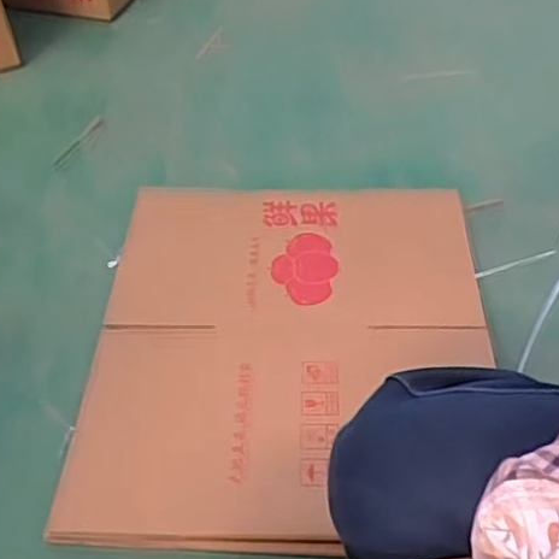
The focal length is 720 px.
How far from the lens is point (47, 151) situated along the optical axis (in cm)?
126.2

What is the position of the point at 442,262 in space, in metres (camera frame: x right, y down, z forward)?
(0.231, -0.024, 1.018)

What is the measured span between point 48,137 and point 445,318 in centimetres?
79.4

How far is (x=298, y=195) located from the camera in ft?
3.590

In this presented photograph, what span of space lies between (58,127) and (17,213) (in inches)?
11.67

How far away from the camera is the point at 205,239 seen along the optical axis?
1.045 m

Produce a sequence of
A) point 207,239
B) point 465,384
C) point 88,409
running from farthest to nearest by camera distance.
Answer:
point 207,239
point 88,409
point 465,384

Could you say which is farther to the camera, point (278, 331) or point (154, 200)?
point (154, 200)

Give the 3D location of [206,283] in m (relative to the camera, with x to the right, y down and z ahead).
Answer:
(-0.100, 0.006, 0.978)

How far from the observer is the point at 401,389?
452mm

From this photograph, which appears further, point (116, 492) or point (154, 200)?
point (154, 200)

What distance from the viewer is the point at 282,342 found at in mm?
905

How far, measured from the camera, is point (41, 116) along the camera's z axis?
1354 mm

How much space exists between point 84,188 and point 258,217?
13.87 inches

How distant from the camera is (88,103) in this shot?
142.9 cm

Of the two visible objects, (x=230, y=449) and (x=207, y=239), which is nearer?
(x=230, y=449)

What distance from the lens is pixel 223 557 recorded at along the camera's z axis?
29.50 inches

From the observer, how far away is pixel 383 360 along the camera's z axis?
891 mm

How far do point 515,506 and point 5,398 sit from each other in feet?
2.445

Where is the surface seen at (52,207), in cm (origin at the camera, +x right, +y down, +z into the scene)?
(-36.2, -11.4, 114.6)

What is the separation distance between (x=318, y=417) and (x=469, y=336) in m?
0.232

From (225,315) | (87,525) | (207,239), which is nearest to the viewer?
(87,525)
